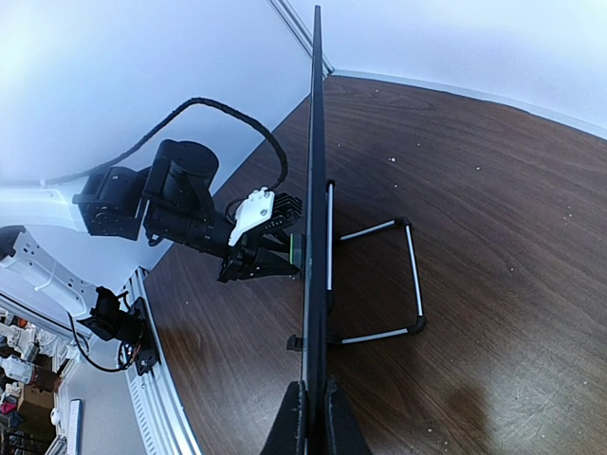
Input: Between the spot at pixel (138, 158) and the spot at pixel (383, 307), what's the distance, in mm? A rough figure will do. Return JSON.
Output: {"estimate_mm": 593}
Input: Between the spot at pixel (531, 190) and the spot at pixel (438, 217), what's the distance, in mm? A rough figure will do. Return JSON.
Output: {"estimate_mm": 129}
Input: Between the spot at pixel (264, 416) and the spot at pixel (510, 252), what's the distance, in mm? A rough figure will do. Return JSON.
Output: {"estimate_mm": 363}
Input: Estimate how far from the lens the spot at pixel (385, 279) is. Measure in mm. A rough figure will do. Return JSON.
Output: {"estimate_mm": 385}
